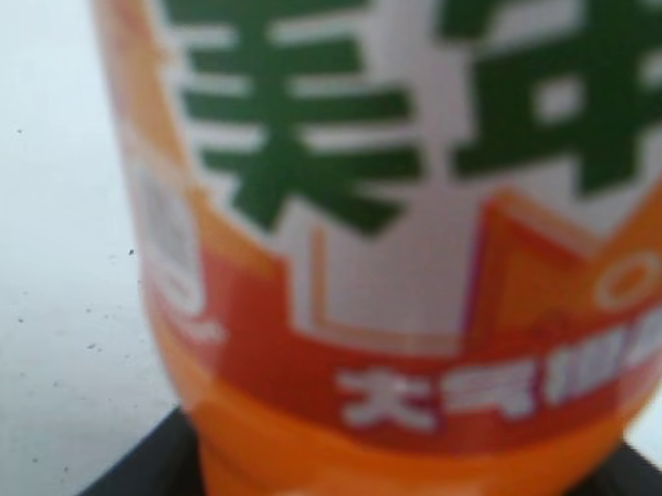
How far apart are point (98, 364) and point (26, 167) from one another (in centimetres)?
8.3

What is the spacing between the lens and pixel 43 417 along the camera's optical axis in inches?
7.36

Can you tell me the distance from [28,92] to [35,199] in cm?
4.3

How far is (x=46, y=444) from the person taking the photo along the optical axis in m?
0.182

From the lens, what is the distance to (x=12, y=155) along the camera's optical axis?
0.238 metres

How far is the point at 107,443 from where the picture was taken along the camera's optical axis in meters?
0.182

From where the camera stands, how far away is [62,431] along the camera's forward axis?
18.4 centimetres

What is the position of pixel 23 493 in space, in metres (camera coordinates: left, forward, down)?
(0.078, 0.175, 0.063)

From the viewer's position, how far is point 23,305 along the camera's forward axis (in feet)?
0.685

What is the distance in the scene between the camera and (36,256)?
0.219m

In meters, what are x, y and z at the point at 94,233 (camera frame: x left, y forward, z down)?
(0.079, 0.224, -0.005)

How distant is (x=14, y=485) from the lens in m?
0.176

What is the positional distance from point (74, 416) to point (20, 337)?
0.033 meters

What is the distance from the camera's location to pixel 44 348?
0.657 feet

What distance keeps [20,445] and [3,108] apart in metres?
0.125

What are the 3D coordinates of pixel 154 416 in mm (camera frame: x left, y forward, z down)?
(48, 186, 46)
